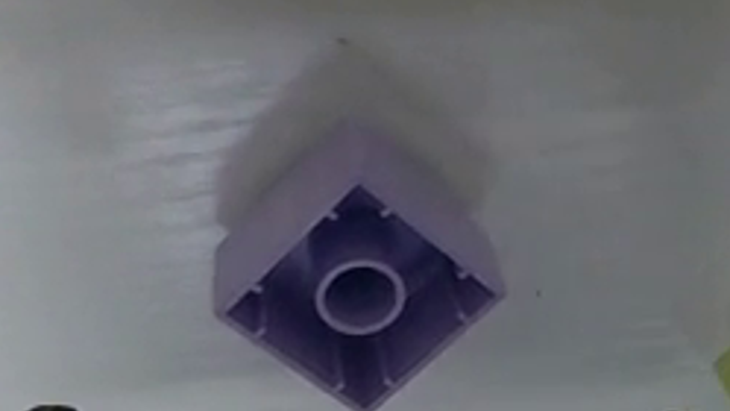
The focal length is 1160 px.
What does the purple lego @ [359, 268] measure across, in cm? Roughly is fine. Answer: Roughly 4 cm.
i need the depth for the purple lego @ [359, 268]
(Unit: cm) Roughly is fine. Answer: 18 cm.
